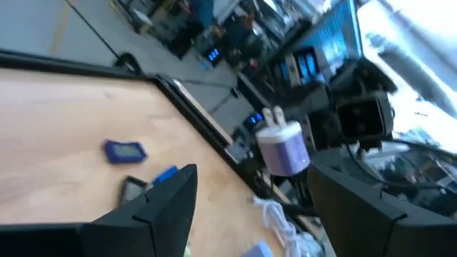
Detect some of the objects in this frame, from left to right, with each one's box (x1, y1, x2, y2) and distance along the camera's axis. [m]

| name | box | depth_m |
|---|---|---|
| blue plastic object | [103, 140, 147, 164] | 0.339 |
| black electronic device | [113, 52, 144, 76] | 0.583 |
| white cable | [253, 196, 322, 257] | 0.507 |
| black electronic device | [336, 91, 393, 142] | 0.242 |

